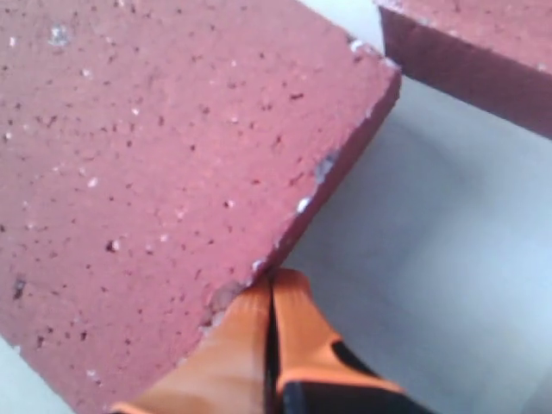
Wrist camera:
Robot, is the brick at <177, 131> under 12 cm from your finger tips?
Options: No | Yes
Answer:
Yes
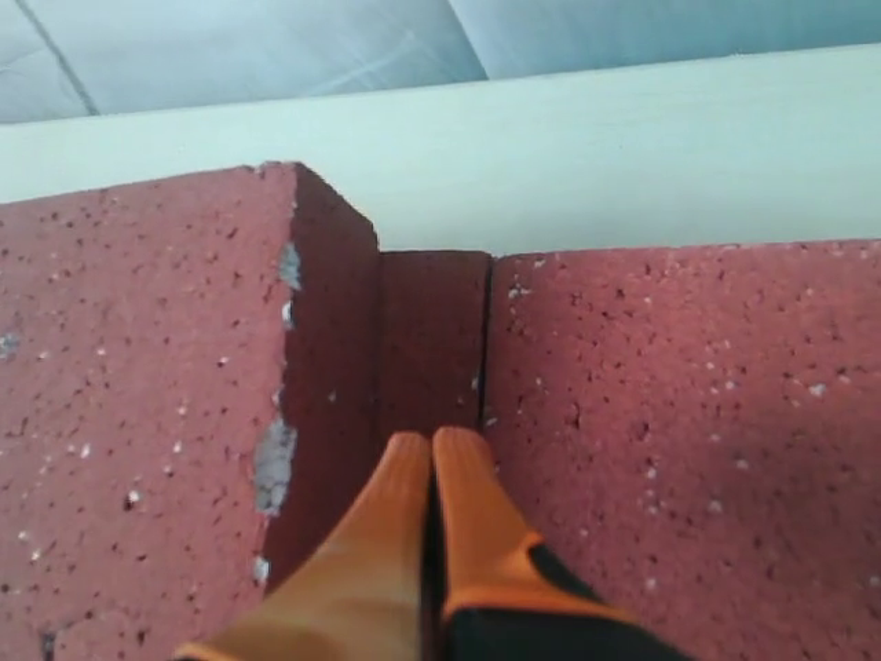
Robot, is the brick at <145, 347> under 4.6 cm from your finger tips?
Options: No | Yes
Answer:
No
